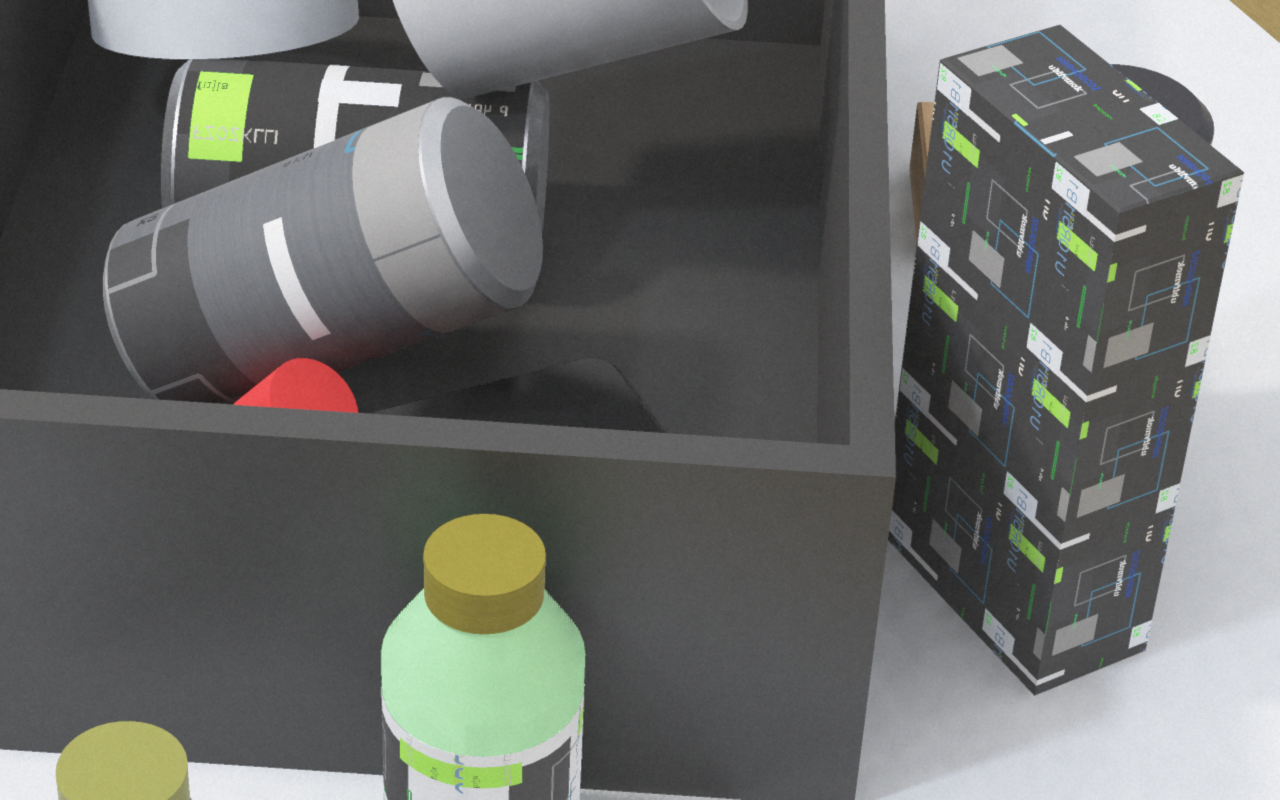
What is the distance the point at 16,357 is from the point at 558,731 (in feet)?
0.957

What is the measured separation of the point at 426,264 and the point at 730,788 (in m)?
0.175

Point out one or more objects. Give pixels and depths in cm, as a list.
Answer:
- box [1054, 350]: 79.3 cm
- bottle [482, 674]: 73.0 cm

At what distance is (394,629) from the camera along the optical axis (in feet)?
2.460

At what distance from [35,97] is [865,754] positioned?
402 millimetres

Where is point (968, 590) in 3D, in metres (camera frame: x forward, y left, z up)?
(0.872, -0.097, -0.056)

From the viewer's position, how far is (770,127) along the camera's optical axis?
107.6cm

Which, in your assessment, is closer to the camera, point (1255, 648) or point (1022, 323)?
point (1022, 323)

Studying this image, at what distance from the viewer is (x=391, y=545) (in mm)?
768

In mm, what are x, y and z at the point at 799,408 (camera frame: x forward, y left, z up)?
(950, -51, -3)

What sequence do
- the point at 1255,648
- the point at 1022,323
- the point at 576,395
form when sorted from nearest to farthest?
1. the point at 1022,323
2. the point at 1255,648
3. the point at 576,395

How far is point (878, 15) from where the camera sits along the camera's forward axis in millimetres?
916

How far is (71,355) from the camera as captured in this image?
95.6 centimetres

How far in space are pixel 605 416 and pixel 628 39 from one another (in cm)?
11.8

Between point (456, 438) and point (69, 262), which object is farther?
point (69, 262)

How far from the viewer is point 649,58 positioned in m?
1.108

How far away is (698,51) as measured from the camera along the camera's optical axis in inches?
43.84

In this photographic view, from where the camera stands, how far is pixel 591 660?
790mm
